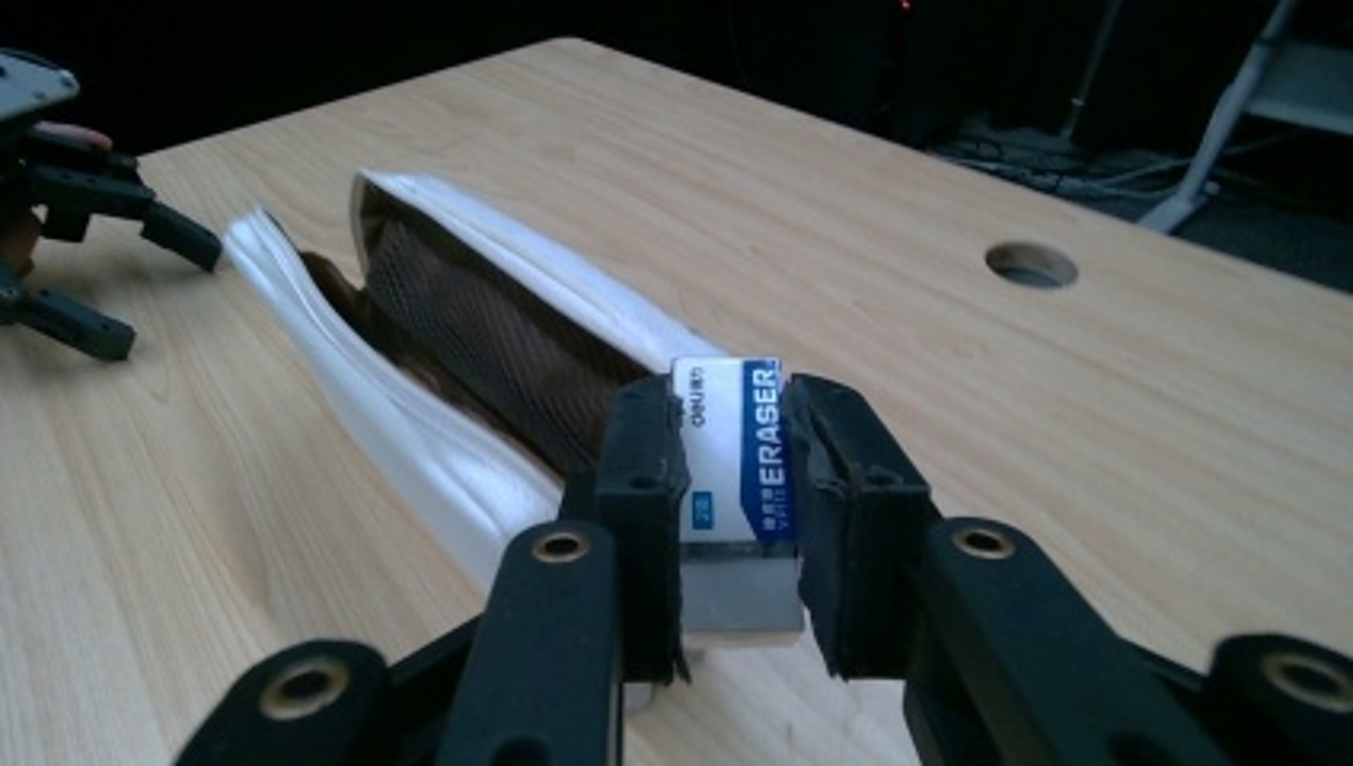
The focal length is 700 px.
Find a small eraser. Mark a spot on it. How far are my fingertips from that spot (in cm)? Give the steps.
Where the fingertips would meet: at (730, 423), depth ≈ 11.2 cm
Small eraser: at (738, 528), depth ≈ 8.9 cm
Forward = object depth − fingertip depth = 8.9 − 11.2 = -2.3 cm
Right of the fingertips ≈ -0.1 cm
Down from the fingertips ≈ 1.2 cm
Total distance = √(forward² + right² + down²) = √((-2.3)² + (-0.1)² + 1.2²) = 2.6 cm
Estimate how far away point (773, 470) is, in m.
0.094
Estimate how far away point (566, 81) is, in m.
0.626
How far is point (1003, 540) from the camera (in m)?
0.065
